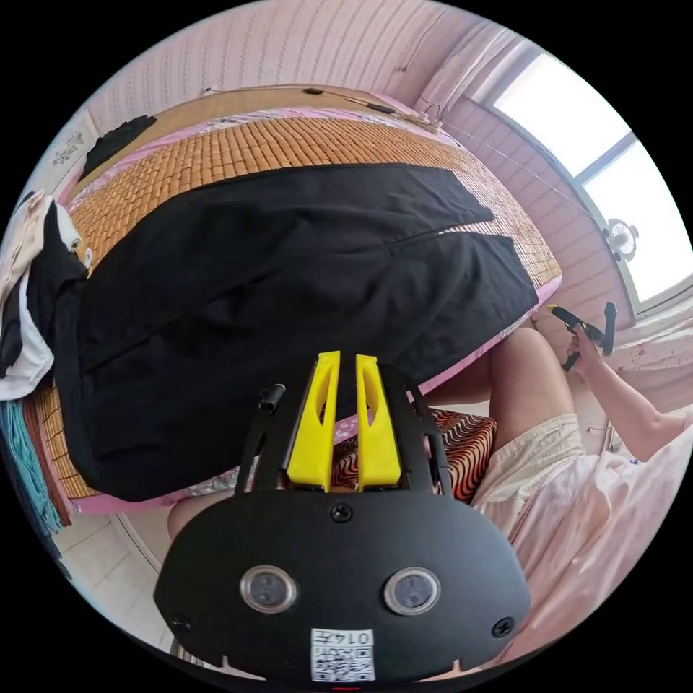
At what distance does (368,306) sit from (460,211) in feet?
1.415

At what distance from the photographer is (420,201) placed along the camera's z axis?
358 millimetres

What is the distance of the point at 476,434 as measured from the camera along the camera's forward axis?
304 mm

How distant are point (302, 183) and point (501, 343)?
0.531 meters

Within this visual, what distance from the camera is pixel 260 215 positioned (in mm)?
233

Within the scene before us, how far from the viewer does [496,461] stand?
0.257 metres

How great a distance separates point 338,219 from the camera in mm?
271

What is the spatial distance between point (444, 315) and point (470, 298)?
89mm

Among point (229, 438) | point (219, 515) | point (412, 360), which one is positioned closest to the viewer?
point (219, 515)

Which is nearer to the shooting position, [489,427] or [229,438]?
[229,438]

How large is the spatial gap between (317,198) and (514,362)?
0.491 meters

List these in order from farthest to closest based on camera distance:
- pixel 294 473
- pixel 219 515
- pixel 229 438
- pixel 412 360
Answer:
1. pixel 412 360
2. pixel 229 438
3. pixel 294 473
4. pixel 219 515

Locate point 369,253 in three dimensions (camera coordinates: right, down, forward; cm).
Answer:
(2.8, -14.6, 27.5)

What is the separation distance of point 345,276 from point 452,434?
0.336m

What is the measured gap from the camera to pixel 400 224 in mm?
313

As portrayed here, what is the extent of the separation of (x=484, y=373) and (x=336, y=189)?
0.526 meters

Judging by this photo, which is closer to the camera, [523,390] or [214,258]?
[214,258]

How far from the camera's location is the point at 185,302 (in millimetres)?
193

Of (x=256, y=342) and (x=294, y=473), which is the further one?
(x=256, y=342)

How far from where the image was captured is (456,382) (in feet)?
1.727

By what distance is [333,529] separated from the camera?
0.042 metres

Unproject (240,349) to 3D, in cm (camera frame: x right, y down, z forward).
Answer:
(-12.4, -0.5, 20.9)

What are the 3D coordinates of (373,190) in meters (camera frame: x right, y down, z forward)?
(0.046, -0.322, 0.323)
